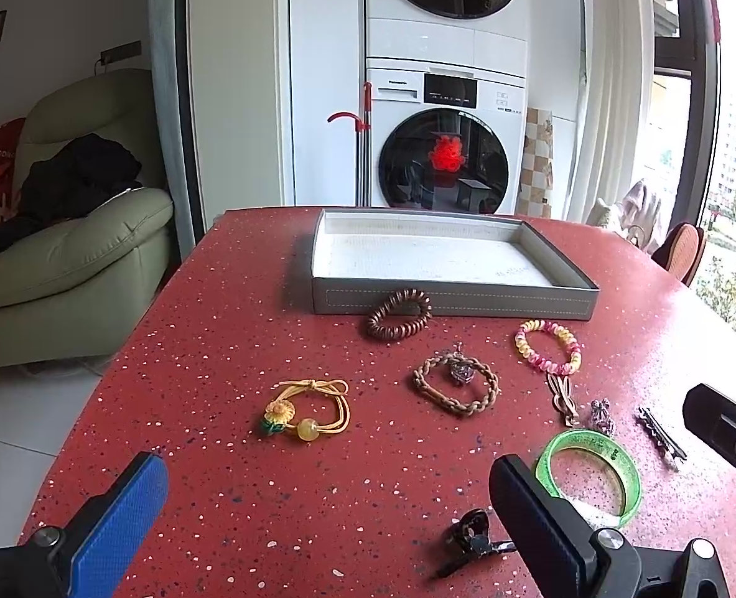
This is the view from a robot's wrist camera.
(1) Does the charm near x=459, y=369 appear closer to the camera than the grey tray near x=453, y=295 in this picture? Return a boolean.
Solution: True
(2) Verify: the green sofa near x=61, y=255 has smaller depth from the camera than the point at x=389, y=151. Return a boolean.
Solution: True
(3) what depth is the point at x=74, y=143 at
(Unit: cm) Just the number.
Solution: 100.2
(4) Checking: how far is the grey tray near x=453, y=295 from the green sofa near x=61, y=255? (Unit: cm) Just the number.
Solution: 96.4
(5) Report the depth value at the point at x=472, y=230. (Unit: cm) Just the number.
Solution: 52.9
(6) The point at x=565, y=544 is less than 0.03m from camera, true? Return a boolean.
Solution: False
